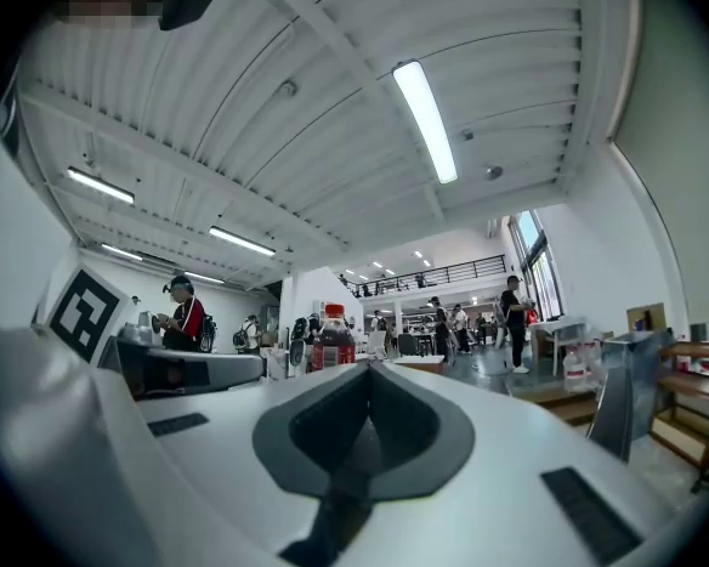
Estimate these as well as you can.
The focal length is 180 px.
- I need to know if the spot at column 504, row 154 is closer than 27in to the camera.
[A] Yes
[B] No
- [B] No
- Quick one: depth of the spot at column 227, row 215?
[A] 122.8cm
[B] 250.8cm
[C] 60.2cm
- [B] 250.8cm
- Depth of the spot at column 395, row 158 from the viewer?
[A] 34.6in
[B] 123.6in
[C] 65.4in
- [C] 65.4in
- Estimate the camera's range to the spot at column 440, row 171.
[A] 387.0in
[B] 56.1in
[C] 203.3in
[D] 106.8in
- [B] 56.1in
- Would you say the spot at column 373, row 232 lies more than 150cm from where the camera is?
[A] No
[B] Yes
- [B] Yes
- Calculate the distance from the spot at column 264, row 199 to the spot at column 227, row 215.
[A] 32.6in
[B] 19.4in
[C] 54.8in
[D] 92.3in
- [A] 32.6in
